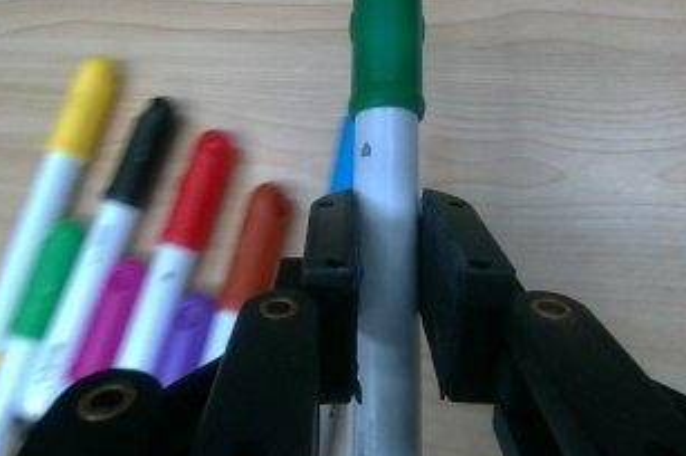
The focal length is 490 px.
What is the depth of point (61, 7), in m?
0.239
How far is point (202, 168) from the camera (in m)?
0.179
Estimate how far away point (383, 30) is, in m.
0.110
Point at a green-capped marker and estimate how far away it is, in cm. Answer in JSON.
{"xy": [387, 27], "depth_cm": 11.0}
